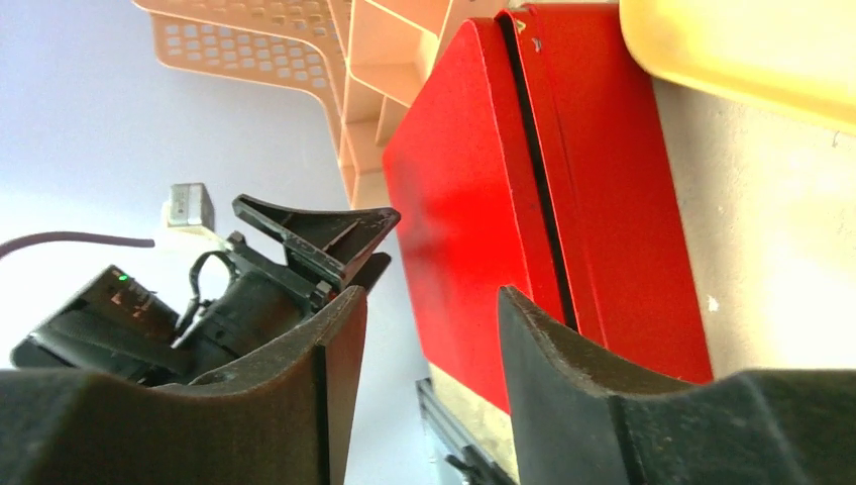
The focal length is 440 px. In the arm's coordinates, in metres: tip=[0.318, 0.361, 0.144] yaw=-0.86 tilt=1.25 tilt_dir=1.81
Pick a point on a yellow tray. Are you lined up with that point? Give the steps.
Yellow tray: at (762, 53)
Spot straight below the gripper: (709, 240)
Gap right in the image ≈ 0.002 m
Gap up in the image ≈ 0.075 m
Image right, in the arm's axes = (cos(yaw), sin(yaw)) = (cos(-0.86), sin(-0.86)) = (0.652, -0.758)
Image up, in the arm's axes = (-sin(yaw), cos(yaw)) = (0.758, 0.652)
Move = gap right × image right + gap up × image up = 0.002 × (0.652, -0.758) + 0.075 × (0.758, 0.652) = (0.058, 0.047) m
Target = tip + move = (0.318, 0.361) + (0.058, 0.047) = (0.376, 0.408) m
Length of the move = √(0.058² + 0.047²) = 0.075 m
Lined up (within 0.02 m)? 0.075 ≥ 0.02, so no
